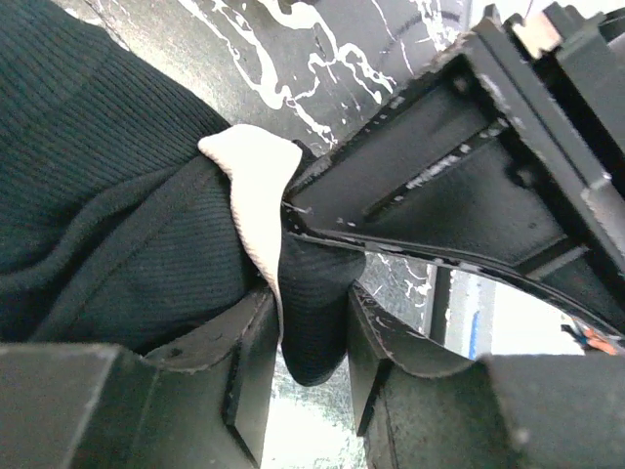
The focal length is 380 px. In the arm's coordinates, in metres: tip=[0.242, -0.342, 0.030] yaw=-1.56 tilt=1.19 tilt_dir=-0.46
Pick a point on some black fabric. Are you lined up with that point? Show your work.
Black fabric: pixel (122, 251)
Spot straight below the gripper: (274, 286)
Offset right in the picture ≈ -0.071 m
Offset up in the picture ≈ 0.009 m
Picture right, in the arm's axes = (cos(yaw), sin(yaw)) = (cos(-1.56), sin(-1.56)) = (0.011, -1.000)
Picture up, in the arm's axes = (-sin(yaw), cos(yaw)) = (1.000, 0.011)
Move = offset right * picture right + offset up * picture up = -0.071 * (0.011, -1.000) + 0.009 * (1.000, 0.011) = (0.008, 0.071) m
New position = tip + move = (0.242, -0.342) + (0.008, 0.071) = (0.250, -0.271) m
Length of the move = sqrt(0.008^2 + 0.071^2) = 0.071 m
Lined up (within 0.02 m)? 0.071 >= 0.02, so no
